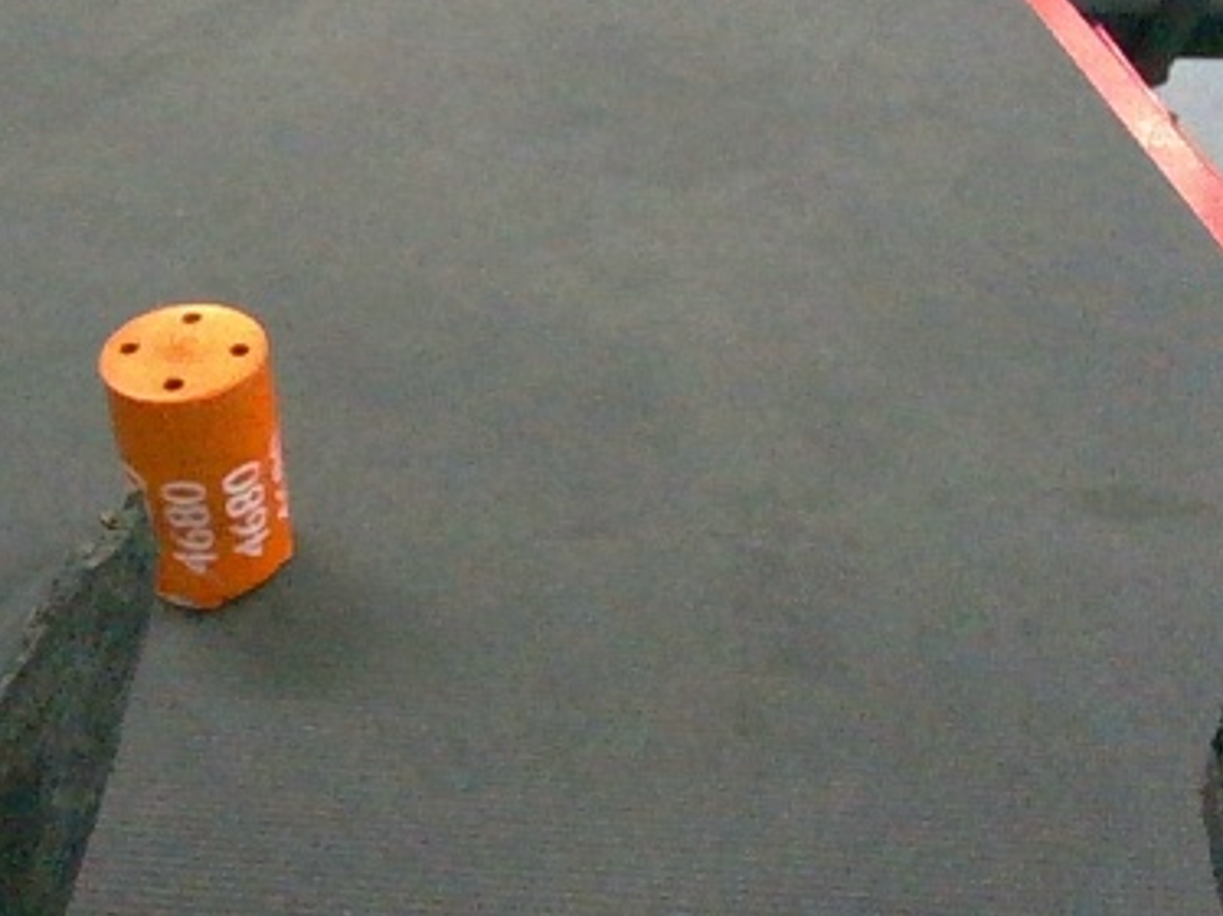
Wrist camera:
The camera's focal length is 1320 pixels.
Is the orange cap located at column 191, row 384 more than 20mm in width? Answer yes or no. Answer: Yes.
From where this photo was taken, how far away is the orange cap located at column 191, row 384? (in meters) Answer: 0.348m.
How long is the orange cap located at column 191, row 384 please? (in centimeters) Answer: 8.5cm.
